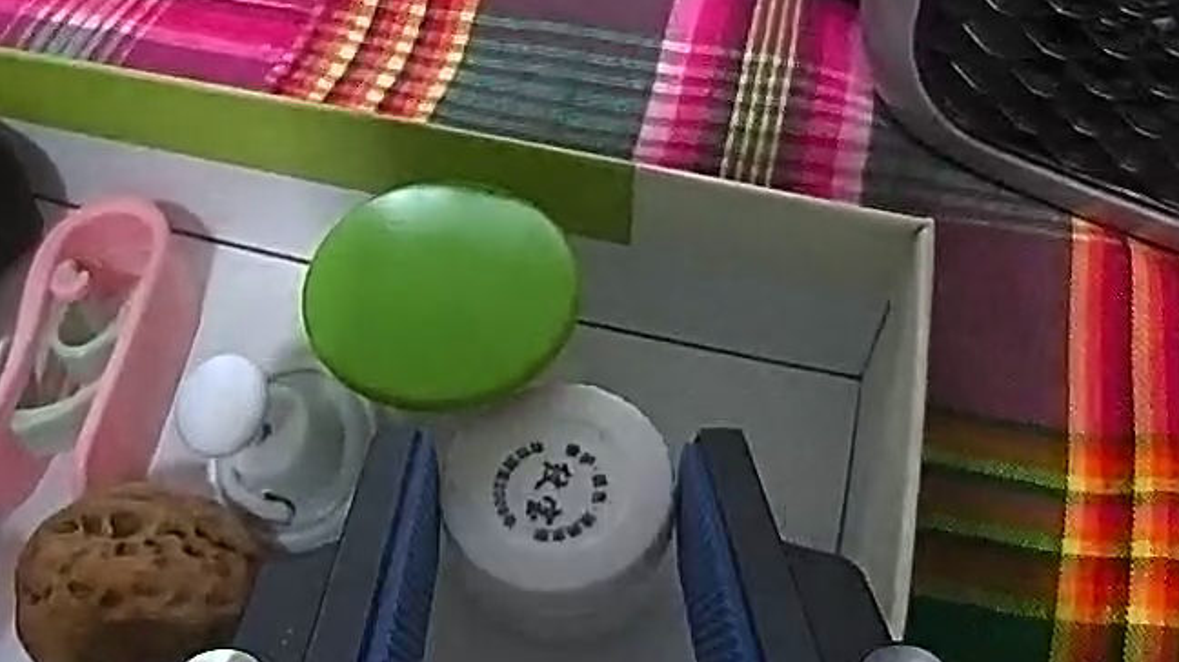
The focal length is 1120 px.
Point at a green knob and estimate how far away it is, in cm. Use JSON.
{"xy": [439, 293], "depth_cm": 13.0}
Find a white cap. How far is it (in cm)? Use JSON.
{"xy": [563, 510], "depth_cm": 11.9}
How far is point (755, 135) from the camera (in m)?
0.187
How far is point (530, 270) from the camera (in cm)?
13.1
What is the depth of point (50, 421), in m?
0.137
